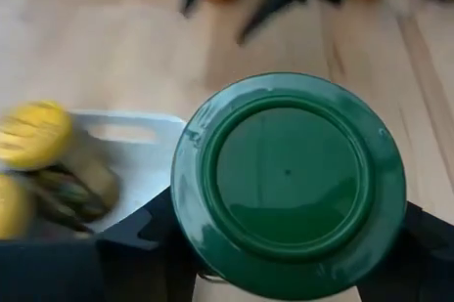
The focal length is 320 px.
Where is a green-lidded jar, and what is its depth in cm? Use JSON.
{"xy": [289, 174], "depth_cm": 6.5}
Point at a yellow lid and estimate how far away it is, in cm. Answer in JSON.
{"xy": [31, 131], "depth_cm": 19.0}
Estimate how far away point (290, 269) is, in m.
0.060
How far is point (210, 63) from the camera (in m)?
0.373
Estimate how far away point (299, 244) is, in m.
0.060
